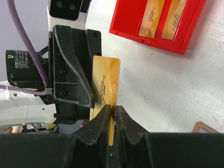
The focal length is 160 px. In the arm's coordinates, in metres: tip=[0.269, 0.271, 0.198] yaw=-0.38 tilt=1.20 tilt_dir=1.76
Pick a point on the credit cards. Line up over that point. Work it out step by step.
Credit cards: pixel (107, 73)
Where the gripper would land: (207, 102)
Error right in the picture ≈ -0.003 m
Error up in the picture ≈ 0.033 m
Picture right, in the arm's axes = (cos(yaw), sin(yaw)) = (cos(-0.38), sin(-0.38)) = (0.929, -0.371)
Picture up, in the arm's axes = (-sin(yaw), cos(yaw)) = (0.371, 0.929)
Move = error right × picture right + error up × picture up = -0.003 × (0.929, -0.371) + 0.033 × (0.371, 0.929) = (0.009, 0.032) m
New position = tip + move = (0.269, 0.271) + (0.009, 0.032) = (0.278, 0.303) m
Distance to move = √(0.009² + 0.032²) = 0.033 m
Lined up to begin with (within 0.02 m)? 0.033 ≥ 0.02, so no
